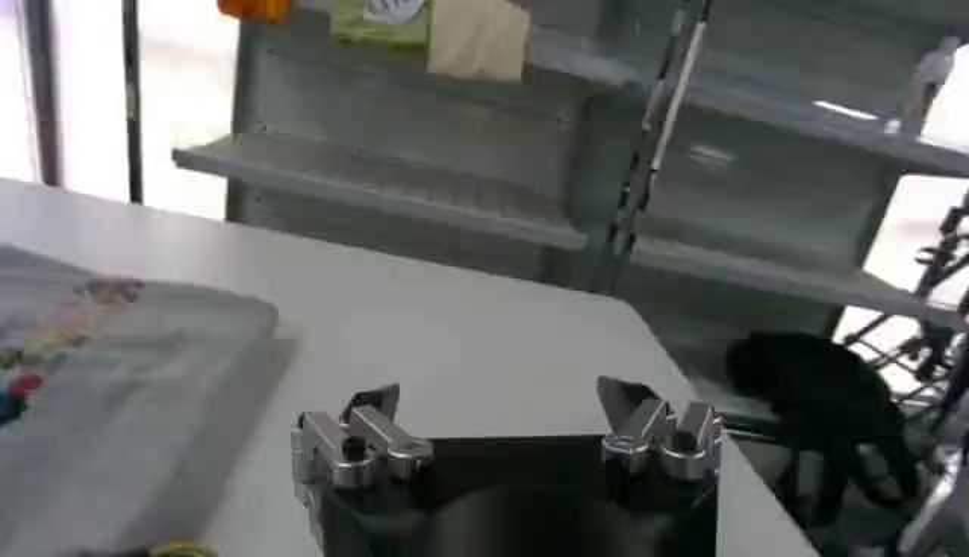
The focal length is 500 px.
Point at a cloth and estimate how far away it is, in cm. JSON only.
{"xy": [479, 28], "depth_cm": 97.9}
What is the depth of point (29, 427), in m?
0.21
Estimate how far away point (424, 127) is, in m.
1.39
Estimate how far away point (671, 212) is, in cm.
151.9
